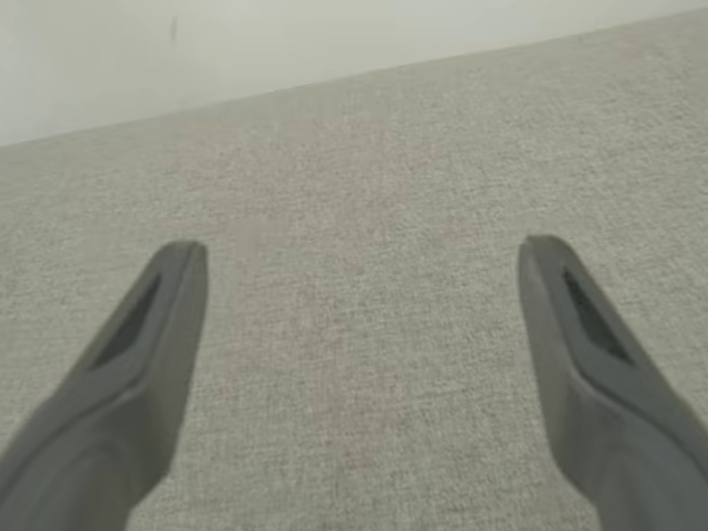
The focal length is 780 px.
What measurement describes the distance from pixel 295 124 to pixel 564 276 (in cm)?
28.5

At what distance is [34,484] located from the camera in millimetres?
75

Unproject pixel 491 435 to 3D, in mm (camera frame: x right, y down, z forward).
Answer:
(35, 43, 199)

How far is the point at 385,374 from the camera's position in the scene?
0.221 meters

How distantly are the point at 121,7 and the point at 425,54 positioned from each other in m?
0.223

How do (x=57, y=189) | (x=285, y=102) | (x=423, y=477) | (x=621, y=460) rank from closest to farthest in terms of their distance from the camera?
(x=621, y=460) → (x=423, y=477) → (x=57, y=189) → (x=285, y=102)

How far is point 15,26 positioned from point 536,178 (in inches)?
17.55

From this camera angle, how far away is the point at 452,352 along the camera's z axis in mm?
223

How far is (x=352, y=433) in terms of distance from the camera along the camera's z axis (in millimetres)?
208

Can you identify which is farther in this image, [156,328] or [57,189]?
[57,189]

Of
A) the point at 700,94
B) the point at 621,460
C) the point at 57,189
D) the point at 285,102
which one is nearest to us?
the point at 621,460

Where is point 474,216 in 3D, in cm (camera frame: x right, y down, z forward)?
(4.3, -1.8, 27.3)

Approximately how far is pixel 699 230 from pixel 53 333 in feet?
0.709

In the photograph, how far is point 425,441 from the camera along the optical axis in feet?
0.661

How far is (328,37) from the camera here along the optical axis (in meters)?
0.570

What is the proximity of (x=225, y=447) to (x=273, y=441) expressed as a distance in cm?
1.3

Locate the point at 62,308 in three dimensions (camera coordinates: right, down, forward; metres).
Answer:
(-0.102, 0.015, 0.277)

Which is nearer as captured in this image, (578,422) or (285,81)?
(578,422)

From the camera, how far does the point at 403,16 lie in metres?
0.561

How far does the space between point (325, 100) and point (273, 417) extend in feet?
0.705

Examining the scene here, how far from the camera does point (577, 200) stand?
0.269m

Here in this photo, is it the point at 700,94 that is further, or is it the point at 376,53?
the point at 376,53

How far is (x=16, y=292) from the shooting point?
29.2cm
